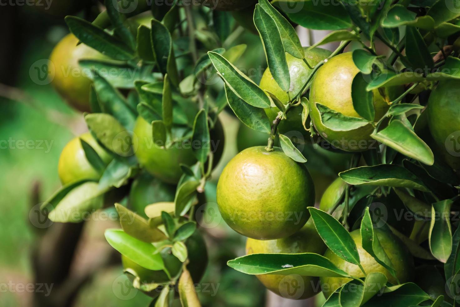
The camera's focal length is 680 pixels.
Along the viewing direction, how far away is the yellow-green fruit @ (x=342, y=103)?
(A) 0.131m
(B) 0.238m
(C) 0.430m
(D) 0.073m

C

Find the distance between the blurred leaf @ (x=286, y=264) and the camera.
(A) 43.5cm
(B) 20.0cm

A

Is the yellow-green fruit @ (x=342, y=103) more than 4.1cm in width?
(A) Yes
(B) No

A

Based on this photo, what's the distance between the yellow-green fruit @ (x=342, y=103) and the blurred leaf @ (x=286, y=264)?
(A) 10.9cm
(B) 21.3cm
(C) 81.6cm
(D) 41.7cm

A

